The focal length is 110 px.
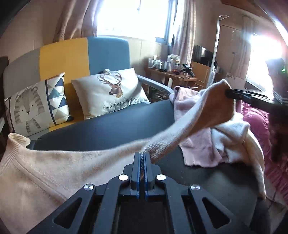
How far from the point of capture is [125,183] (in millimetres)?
67

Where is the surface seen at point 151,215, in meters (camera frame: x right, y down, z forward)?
(0.014, 0.163, 0.132)

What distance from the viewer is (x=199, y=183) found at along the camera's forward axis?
0.186 metres

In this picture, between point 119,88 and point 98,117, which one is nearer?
point 98,117

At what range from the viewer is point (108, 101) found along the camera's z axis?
0.672 metres

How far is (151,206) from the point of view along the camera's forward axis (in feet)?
0.483

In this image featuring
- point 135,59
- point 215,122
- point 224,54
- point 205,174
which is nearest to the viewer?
point 215,122

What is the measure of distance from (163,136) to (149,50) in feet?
4.697

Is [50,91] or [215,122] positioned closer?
[215,122]

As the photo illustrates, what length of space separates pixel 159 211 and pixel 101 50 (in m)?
0.952

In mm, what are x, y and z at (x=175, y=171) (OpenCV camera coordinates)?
(69, 116, 215)

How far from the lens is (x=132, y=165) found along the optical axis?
9.2 centimetres

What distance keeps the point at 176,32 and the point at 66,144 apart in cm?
177.5

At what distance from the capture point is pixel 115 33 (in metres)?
0.920

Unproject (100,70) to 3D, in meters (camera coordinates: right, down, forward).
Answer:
(-0.326, -0.355, 0.751)

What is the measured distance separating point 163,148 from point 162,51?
1.630 meters

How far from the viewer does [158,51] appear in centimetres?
136.6

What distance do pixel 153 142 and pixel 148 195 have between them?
0.083m

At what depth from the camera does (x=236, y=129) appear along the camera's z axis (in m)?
0.235

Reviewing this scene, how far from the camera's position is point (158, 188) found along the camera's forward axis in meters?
0.067

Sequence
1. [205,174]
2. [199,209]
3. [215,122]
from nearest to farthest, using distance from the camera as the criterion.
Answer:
1. [199,209]
2. [215,122]
3. [205,174]

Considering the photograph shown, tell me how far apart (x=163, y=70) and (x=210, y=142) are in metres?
1.102

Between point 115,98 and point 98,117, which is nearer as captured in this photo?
point 98,117
